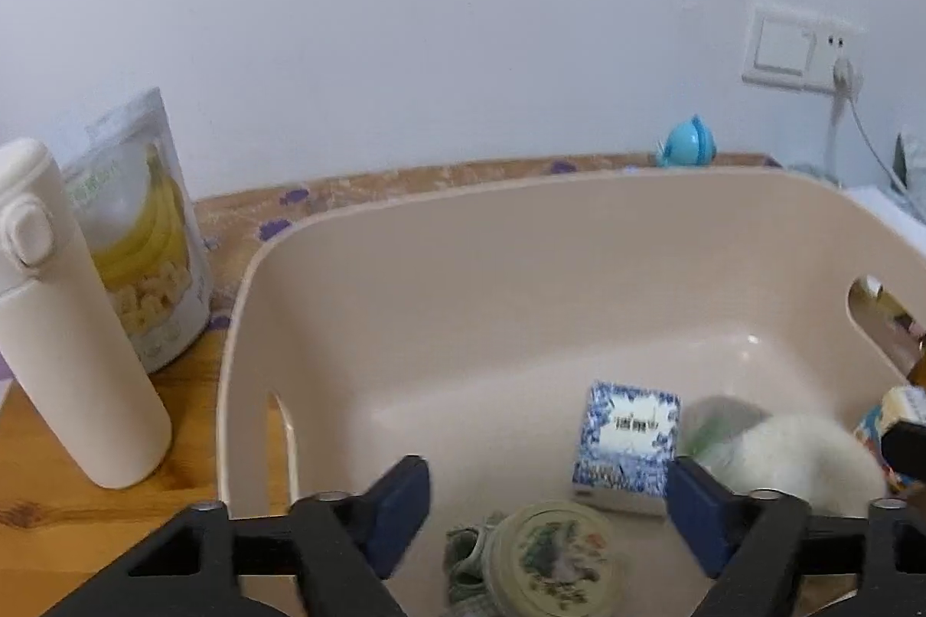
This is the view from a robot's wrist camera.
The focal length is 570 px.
width check, the blue-and-white patterned box at x=625, y=442 vs 3 centimetres: is it wider
Answer yes or no.
yes
From where the camera stands, is the blue toy at x=690, y=142 or the blue-and-white patterned box at x=625, y=442 closer? Tell me briefly.
The blue-and-white patterned box, I think.
Please give distance of the beige plastic basket at x=478, y=197 from the blue toy at x=690, y=142. Tell me briefly.
About 29.6 centimetres.
Depth to the banana-chip pouch at x=147, y=213, please. Tell me briefly.
About 27.3 centimetres.
